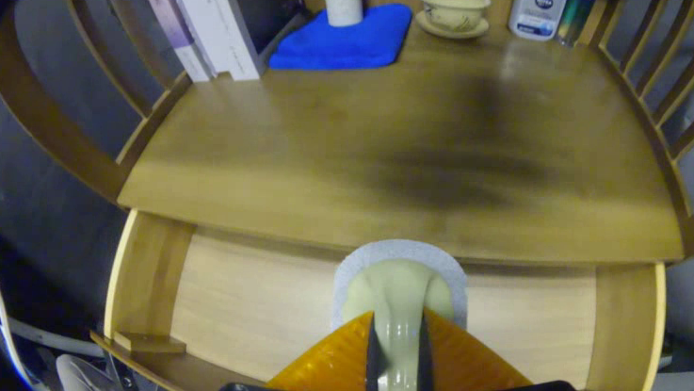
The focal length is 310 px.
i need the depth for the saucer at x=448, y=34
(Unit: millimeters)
297mm
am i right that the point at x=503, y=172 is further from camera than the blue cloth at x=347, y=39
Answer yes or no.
no
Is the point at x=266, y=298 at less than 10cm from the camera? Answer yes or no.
no
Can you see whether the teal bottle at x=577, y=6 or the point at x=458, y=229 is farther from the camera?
the teal bottle at x=577, y=6
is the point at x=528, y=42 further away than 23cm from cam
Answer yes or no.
yes
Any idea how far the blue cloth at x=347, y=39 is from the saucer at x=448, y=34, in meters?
0.117m
